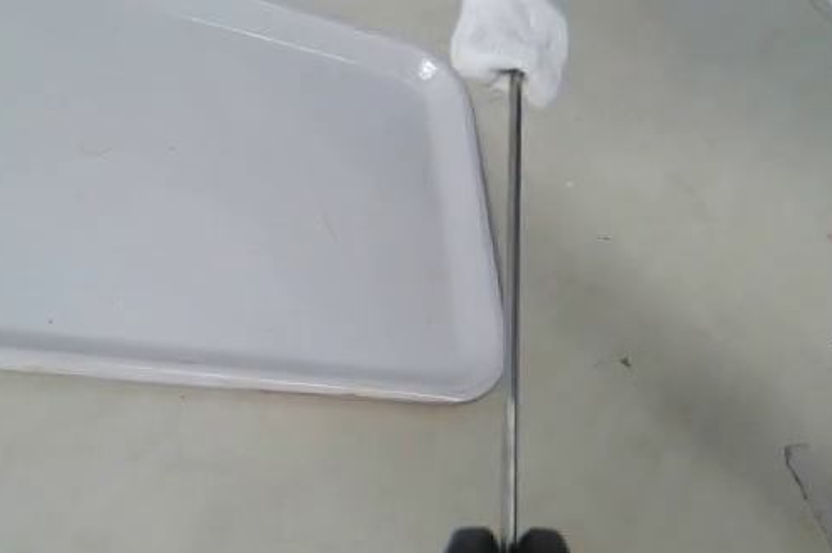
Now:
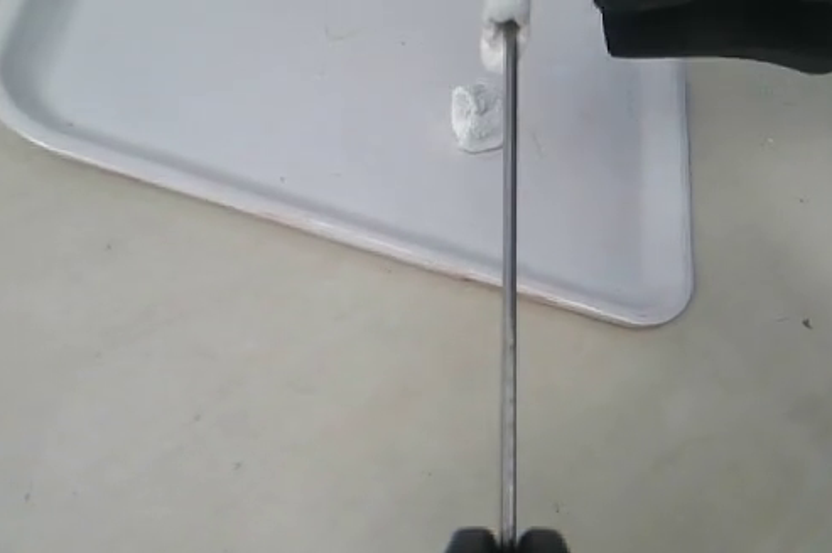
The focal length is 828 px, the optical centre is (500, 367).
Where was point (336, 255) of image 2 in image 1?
[121, 393]
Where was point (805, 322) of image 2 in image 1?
[624, 361]
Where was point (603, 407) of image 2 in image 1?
[433, 493]
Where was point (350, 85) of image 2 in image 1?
[114, 203]
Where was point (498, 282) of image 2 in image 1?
[304, 387]
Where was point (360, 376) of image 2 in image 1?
[164, 522]
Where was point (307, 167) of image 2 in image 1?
[76, 303]
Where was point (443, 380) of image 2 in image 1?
[258, 504]
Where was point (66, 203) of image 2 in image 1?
out of view
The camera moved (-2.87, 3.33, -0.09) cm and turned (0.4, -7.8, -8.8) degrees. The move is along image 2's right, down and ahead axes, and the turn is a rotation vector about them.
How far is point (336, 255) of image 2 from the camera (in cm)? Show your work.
Match in image 1: (121, 393)
Lens distortion: small
Without the rotation = (121, 393) rotated by (-0.4, 7.8, 8.8) degrees = (250, 350)
Shift in y = 350 − 255 = 95 px
Pixels from centre = 350 − 367 = -17 px
Depth = (focal length × move down − pixels from centre × move ahead) / shift = (828 × 3.33 − (-17) × (-0.09)) / 95 = (2757.24 − 1.53) / 95 = 2755.71 / 95 = 29.0 cm
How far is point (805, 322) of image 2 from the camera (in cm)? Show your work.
Match in image 1: (624, 361)
Lens distortion: small
Without the rotation = (624, 361) rotated by (-0.4, 7.8, 8.8) degrees = (741, 395)
Shift in y = 395 − 322 = 73 px
Pixels from centre = 395 − 367 = 28 px
Depth = (focal length × move down − pixels from centre × move ahead) / shift = (828 × 3.33 − 28 × (-0.09)) / 73 = (2757.24 − (-2.52)) / 73 = 2759.76 / 73 = 37.8 cm
